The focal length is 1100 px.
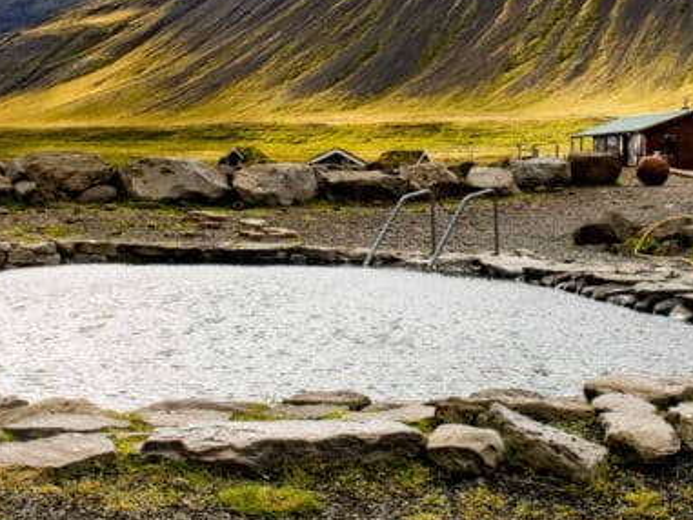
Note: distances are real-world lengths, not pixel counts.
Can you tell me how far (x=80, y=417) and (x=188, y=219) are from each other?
19237 millimetres

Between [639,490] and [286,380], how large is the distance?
4.72m

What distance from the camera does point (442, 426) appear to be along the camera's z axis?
6.54 metres

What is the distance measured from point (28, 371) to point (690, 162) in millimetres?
64096

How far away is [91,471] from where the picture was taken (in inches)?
236

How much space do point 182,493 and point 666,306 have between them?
10.3 metres

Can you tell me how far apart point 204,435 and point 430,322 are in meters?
7.62

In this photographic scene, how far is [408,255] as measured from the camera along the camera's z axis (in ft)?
68.3

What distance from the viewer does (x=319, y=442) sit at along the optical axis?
6.14m

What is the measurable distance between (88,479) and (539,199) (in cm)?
2545

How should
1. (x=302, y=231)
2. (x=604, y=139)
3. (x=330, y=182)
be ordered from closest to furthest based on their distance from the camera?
(x=302, y=231) < (x=330, y=182) < (x=604, y=139)

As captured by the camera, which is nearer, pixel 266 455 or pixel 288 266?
pixel 266 455

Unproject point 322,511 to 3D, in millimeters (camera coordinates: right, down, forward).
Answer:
(-112, 1207, 5495)

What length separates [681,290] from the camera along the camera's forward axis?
1487cm

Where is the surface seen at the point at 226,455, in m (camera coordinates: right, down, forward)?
(-0.64, 1.03, 6.04)

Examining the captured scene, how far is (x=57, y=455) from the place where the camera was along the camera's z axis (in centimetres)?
609

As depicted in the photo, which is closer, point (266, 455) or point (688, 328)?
point (266, 455)

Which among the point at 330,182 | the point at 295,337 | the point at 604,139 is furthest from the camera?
the point at 604,139

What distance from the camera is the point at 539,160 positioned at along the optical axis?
32.0 m

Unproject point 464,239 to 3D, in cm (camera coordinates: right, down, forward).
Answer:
(249, -46, 2319)

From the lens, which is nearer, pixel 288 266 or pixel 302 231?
pixel 288 266

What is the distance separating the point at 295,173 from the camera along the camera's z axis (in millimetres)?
29488

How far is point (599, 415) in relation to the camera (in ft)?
23.0
